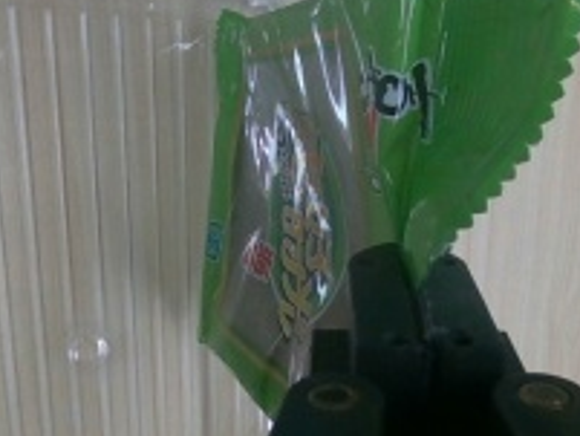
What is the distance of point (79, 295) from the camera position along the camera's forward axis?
231 mm

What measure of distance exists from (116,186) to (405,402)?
0.174 metres

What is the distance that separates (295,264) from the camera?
5.88 inches

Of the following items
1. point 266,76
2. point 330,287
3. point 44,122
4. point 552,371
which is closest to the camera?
point 330,287

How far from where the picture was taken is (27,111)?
0.705ft

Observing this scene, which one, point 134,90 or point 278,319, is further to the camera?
point 134,90

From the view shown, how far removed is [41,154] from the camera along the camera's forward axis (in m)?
0.219

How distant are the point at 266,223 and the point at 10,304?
0.109 metres

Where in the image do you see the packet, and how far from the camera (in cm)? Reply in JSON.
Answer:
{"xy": [313, 171], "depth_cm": 12.8}

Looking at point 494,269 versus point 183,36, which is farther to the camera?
point 494,269

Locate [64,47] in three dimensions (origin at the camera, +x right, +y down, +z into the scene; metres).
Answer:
(-0.073, -0.055, 0.216)

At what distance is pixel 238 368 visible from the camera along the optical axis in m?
0.184

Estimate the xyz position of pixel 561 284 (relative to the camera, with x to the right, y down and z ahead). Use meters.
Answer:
(0.141, 0.034, 0.312)

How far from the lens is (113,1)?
218mm

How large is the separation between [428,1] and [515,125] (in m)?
0.021

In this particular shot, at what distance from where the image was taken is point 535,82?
68mm

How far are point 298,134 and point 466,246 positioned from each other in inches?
6.81

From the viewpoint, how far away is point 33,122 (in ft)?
0.709
